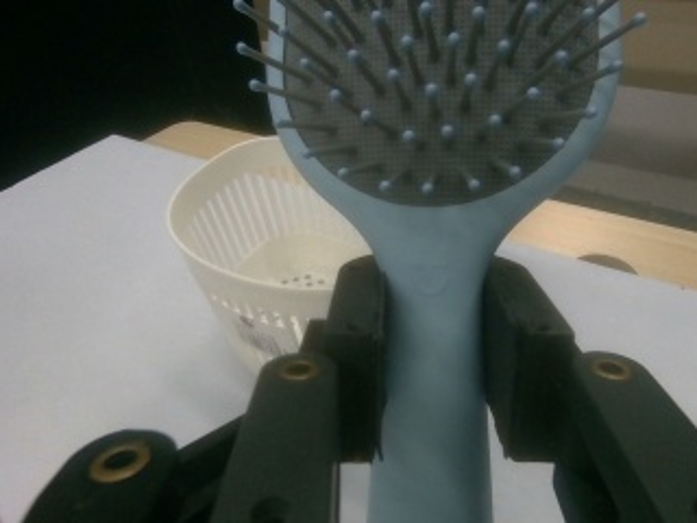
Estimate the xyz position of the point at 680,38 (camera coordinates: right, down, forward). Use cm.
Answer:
(95.1, -64.1, 127.2)

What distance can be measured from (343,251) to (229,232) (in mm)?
78

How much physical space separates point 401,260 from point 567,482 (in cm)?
4.6

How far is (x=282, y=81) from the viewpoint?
89mm

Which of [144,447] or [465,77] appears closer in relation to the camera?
[144,447]

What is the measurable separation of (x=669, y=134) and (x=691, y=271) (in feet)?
6.034

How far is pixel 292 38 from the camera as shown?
8.5 cm

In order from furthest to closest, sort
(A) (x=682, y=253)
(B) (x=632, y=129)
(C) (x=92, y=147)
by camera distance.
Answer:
(B) (x=632, y=129) > (C) (x=92, y=147) > (A) (x=682, y=253)

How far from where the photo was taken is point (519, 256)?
13.58 inches

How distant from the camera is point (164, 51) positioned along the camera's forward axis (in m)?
0.982

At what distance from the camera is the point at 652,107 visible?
1966 millimetres

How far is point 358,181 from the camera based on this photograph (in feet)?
0.292

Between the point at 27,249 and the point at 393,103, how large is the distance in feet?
1.456

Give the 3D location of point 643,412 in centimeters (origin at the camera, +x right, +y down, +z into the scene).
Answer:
(3.8, 1.9, 5.7)

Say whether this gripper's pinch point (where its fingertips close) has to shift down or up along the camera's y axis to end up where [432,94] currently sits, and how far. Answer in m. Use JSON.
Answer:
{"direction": "up", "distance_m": 0.036}

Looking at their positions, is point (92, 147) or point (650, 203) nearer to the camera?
point (92, 147)

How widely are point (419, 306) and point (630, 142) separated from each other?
2.060 meters

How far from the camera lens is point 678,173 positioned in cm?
157.1

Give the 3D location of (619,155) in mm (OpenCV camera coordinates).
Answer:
(1027, -401, 1709)

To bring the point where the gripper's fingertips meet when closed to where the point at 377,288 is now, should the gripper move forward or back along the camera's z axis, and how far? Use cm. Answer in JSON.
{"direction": "back", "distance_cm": 2.3}

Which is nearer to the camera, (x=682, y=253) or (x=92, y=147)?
(x=682, y=253)

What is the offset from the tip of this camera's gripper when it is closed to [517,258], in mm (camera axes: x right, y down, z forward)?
(107, -9, 231)

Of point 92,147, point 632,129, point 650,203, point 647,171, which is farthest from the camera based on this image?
point 632,129

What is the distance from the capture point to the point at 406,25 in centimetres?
8.2

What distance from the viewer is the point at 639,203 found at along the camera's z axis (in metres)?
1.477

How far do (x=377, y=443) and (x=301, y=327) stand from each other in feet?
0.432

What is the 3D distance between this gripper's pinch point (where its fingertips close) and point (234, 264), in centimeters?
22.0
